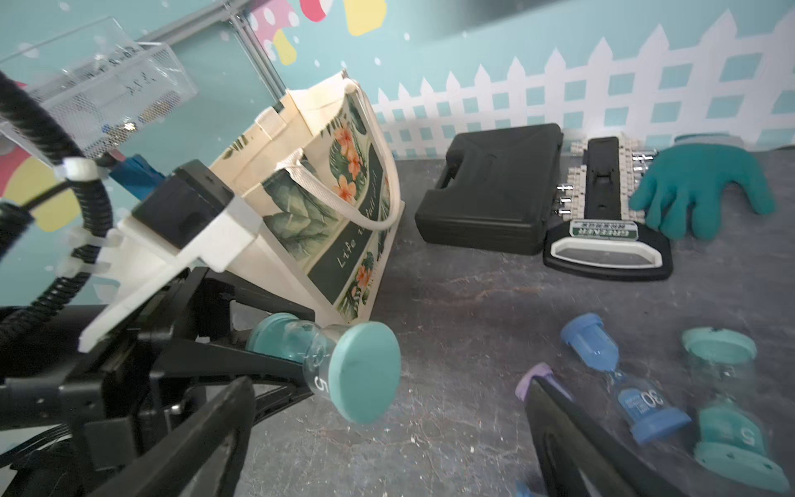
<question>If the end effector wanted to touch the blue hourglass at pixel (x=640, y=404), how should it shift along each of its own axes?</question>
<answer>Right: 207 millimetres / down: 129 millimetres / forward: 89 millimetres</answer>
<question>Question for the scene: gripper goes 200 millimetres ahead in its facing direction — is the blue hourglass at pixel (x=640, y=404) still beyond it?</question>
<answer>No</answer>
